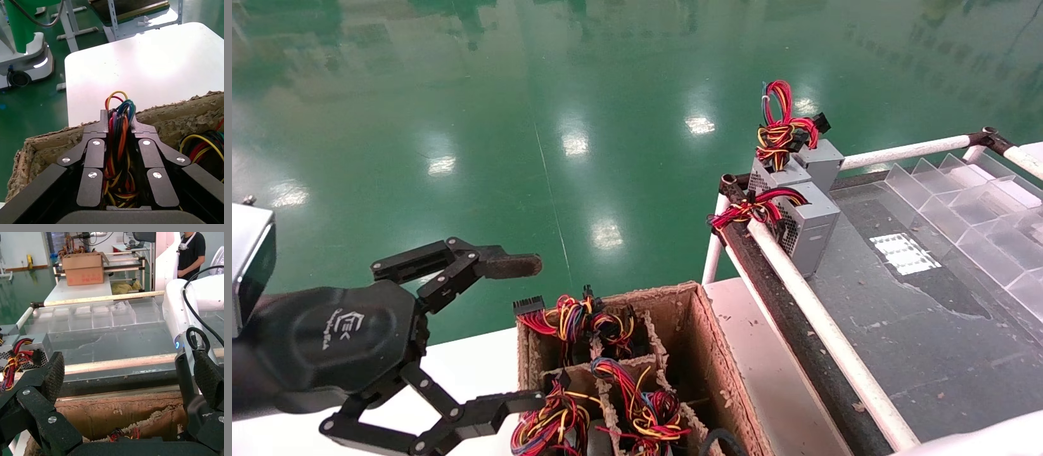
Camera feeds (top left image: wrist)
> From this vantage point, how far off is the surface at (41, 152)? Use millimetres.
around 189 mm
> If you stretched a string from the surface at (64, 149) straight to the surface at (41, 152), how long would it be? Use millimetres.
around 22 mm
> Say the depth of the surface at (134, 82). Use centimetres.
around 66.2 cm
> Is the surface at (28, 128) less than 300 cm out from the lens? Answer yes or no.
yes
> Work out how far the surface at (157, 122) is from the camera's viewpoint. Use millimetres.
around 196 mm
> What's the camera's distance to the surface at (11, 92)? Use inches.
around 77.8 in
